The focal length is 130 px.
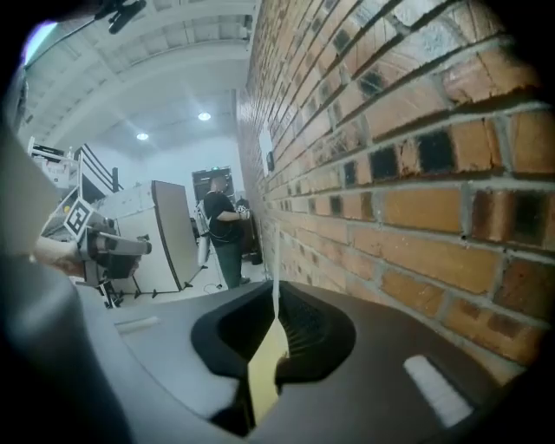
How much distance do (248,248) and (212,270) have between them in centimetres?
90.7

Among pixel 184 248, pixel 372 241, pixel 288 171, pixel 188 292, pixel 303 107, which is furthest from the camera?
pixel 184 248

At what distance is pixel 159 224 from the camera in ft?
5.19

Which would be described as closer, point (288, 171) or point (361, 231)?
point (361, 231)

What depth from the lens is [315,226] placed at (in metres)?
0.39

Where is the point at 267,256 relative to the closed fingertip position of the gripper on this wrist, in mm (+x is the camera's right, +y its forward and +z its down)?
(-115, 1544, 457)

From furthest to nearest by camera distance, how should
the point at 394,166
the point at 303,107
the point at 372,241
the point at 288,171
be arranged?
1. the point at 288,171
2. the point at 303,107
3. the point at 372,241
4. the point at 394,166

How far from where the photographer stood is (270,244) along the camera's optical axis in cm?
128.3

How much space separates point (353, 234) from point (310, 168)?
20.6 cm

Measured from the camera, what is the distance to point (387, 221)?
163 millimetres

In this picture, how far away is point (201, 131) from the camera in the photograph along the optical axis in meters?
4.42

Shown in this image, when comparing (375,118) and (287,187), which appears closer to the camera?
(375,118)

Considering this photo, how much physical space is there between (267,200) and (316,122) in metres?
0.79

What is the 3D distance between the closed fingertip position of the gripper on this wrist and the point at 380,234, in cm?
18.9

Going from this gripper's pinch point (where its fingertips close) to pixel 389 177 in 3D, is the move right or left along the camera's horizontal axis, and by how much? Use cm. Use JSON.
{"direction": "right", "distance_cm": 16.5}

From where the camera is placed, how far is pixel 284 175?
1.824ft

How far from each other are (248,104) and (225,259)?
1.77 m

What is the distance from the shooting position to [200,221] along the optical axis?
1.38 metres

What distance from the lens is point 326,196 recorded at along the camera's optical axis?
0.992ft

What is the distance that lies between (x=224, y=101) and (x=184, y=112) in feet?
5.75

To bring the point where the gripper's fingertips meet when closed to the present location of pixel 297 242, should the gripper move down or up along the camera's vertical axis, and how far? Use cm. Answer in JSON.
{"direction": "down", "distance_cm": 5.5}

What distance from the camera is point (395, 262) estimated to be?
0.15 metres

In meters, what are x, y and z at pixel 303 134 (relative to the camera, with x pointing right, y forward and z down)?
(0.075, 0.338, -0.237)

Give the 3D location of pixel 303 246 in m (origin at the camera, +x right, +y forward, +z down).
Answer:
(0.103, 0.500, 0.117)

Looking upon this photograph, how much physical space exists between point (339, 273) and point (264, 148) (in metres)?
0.82

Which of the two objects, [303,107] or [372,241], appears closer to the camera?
[372,241]

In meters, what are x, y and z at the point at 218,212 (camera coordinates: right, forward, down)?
(-0.638, 1.349, -0.054)
